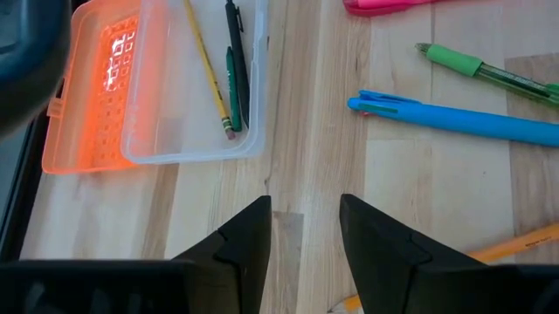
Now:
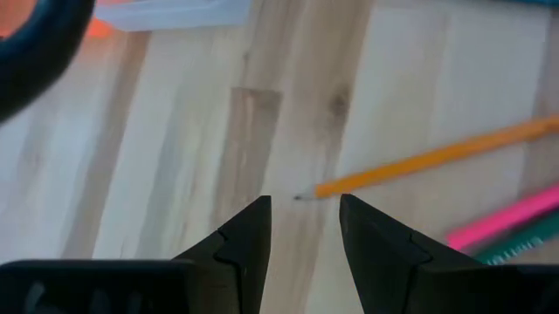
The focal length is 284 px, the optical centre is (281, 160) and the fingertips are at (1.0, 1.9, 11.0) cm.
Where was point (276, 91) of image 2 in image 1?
[296, 213]
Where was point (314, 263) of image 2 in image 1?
out of view
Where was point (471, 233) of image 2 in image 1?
out of view
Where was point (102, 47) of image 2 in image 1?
[136, 172]
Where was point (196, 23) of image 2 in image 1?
[220, 156]
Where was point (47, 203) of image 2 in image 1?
out of view
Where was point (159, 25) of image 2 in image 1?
[187, 160]
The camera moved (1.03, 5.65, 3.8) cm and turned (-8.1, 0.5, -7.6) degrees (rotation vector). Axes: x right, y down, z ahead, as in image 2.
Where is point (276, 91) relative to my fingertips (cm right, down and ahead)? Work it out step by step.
Same point in image 1: (296, 213)
Lens distortion: small
Corrected for the turn = (296, 213) rotated by (8.1, -0.5, 7.6) degrees = (289, 174)
Shift in y = 174 - 91 = 83 px
Pixels from centre = 174 - 160 = 14 px
Depth = (focal length * move down - pixels from centre * move ahead) / shift = (284 * 5.65 - 14 * 3.8) / 83 = (1604.6 - 53.2) / 83 = 1551.4 / 83 = 18.7 cm
Right of the camera = (x - centre x) * depth / focal length = (276 - 281) * 18.7 / 284 = -0.3 cm
Down from the camera = (y - centre y) * depth / focal length = (91 - 160) * 18.7 / 284 = -4.5 cm
From the fingertips = (right, down, depth) - fingertips = (-0.3, -4.5, 18.7) - (1.0, 1.9, 11.0) = (-1.3, -6.4, 7.7) cm
Between the fingers? no
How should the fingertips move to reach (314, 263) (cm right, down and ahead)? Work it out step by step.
Same point in image 1: out of view, so can't triangulate
Estimated depth ~ 16.5 cm
Right of the camera = (x - centre x) * depth / focal length = (314 - 281) * 16.5 / 284 = 1.9 cm
Down from the camera = (y - centre y) * depth / focal length = (263 - 160) * 16.5 / 284 = 6.0 cm
From the fingertips = (right, down, depth) - fingertips = (1.9, 6.0, 16.5) - (1.0, 1.9, 11.0) = (0.9, 4.1, 5.5) cm
Between the fingers? no
